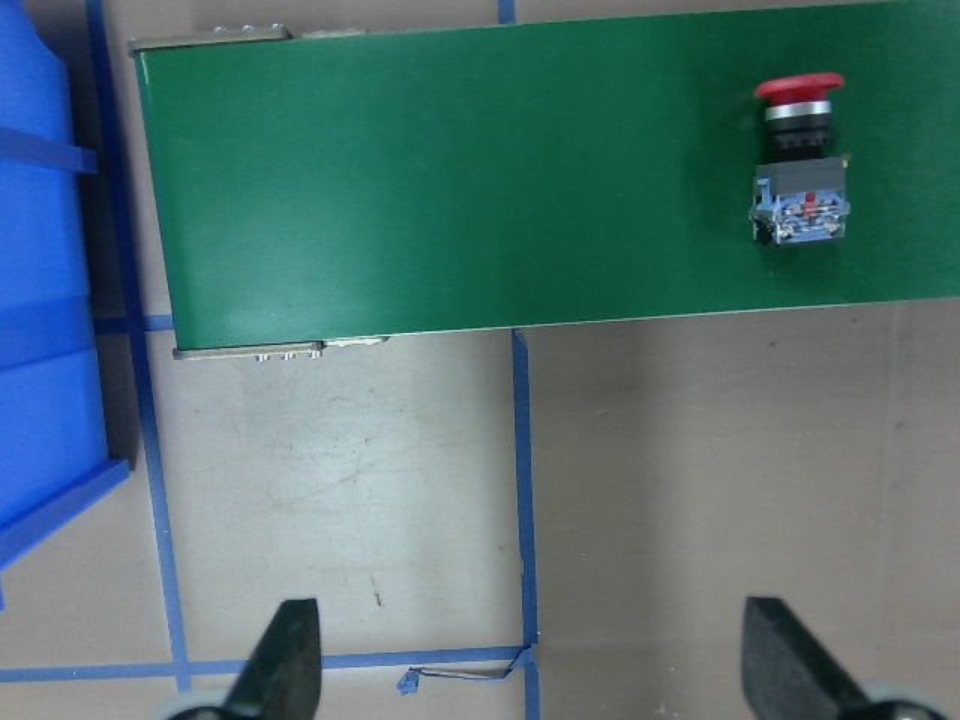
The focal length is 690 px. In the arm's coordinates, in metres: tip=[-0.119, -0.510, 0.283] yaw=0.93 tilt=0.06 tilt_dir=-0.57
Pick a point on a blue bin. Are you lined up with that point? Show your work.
Blue bin: at (57, 471)
Spot straight below the gripper: (501, 379)
Gap right in the image ≈ -0.247 m
Gap up in the image ≈ -0.036 m
Image right, in the arm's axes = (cos(yaw), sin(yaw)) = (cos(0.93), sin(0.93)) = (0.598, 0.802)
Image up, in the arm's axes = (-sin(yaw), cos(yaw)) = (-0.802, 0.598)
Move = gap right × image right + gap up × image up = -0.247 × (0.598, 0.802) + (-0.036) × (-0.802, 0.598) = (-0.119, -0.220) m
Goal = tip + move = (-0.119, -0.510) + (-0.119, -0.220) = (-0.238, -0.730) m
Distance to move = √((-0.119)² + (-0.220)²) = 0.250 m
Lined up (within 0.02 m)? 0.250 ≥ 0.02, so no
